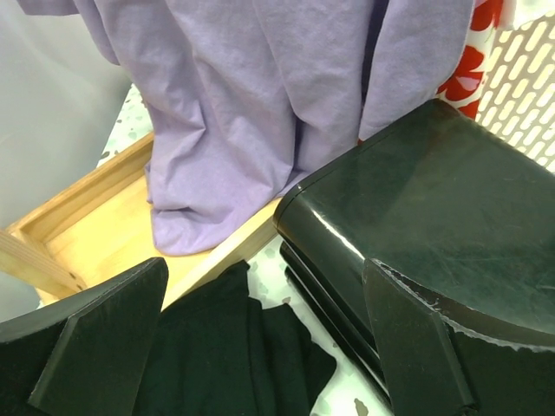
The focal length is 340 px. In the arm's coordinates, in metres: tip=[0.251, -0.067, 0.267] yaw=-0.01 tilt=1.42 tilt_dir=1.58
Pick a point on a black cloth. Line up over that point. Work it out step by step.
Black cloth: pixel (228, 357)
Where the gripper would land: (293, 351)
Offset right in the picture: about -0.057 m
Offset up in the picture: about -0.006 m
Picture right, in the arm's axes = (cos(yaw), sin(yaw)) = (cos(-0.01), sin(-0.01)) = (1.000, -0.010)
Picture up, in the arm's axes = (-sin(yaw), cos(yaw)) = (0.010, 1.000)
Move = offset right * picture right + offset up * picture up = -0.057 * (1.000, -0.010) + (-0.006) * (0.010, 1.000) = (-0.057, -0.005) m
Target = tip + move = (0.251, -0.067) + (-0.057, -0.005) = (0.194, -0.072) m
Distance to move = sqrt((-0.057)^2 + (-0.005)^2) = 0.057 m
Lined up before moving (within 0.02 m)? 0.057 >= 0.02, so no
